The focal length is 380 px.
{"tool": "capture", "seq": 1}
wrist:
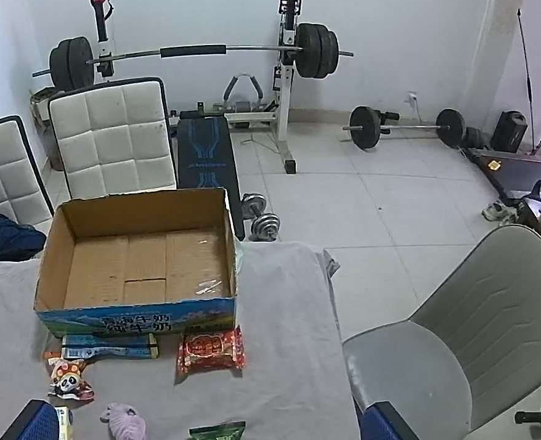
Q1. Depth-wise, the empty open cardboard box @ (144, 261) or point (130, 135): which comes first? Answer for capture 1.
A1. the empty open cardboard box @ (144, 261)

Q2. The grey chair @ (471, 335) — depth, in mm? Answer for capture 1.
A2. around 888 mm

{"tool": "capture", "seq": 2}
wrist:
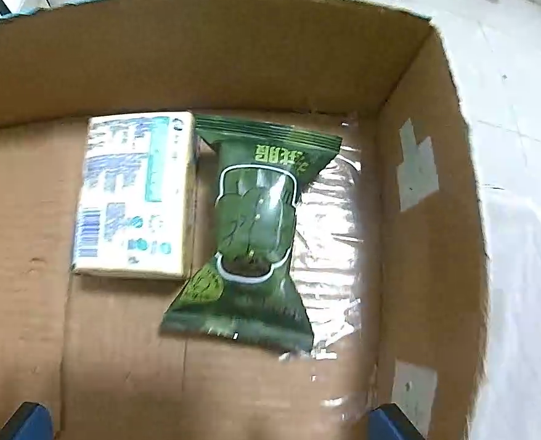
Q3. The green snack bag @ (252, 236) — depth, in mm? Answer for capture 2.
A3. around 192 mm

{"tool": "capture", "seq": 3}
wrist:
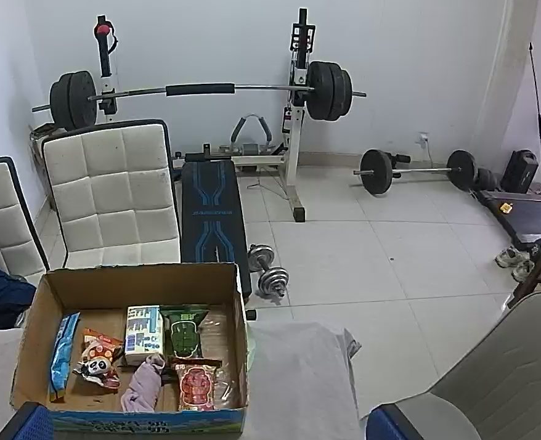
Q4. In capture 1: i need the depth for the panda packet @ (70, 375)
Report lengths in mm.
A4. around 501 mm

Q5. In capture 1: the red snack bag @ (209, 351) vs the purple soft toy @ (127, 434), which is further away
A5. the red snack bag

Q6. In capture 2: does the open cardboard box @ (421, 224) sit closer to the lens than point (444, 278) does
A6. no

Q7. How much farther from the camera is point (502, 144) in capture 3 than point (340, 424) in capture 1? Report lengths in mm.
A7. 1982 mm

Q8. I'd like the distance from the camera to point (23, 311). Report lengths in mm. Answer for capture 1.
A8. around 603 mm

